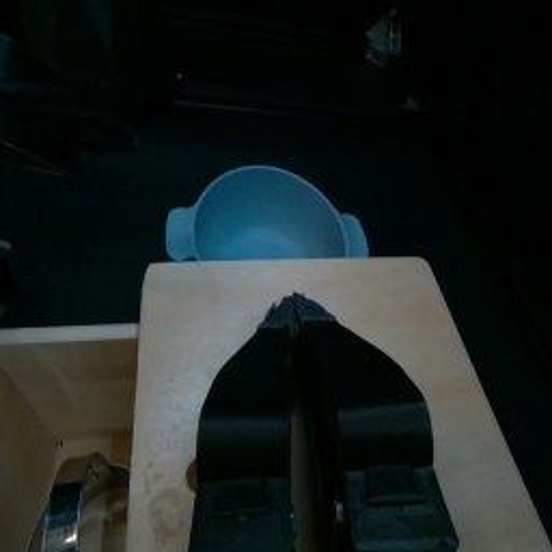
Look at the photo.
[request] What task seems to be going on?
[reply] The gripper seems to be moving over a wooden surface, perhaps to handle kitchen items.
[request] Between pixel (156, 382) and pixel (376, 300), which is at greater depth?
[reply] pixel (376, 300)
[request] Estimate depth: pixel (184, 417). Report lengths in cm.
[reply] 9 cm
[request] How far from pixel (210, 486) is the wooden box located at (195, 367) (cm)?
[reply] 3 cm
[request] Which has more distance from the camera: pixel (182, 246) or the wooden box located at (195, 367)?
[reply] pixel (182, 246)
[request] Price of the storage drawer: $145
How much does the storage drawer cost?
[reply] $145
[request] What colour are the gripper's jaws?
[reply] The gripper's jaws are black.
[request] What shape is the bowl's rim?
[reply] Round, with two side handles
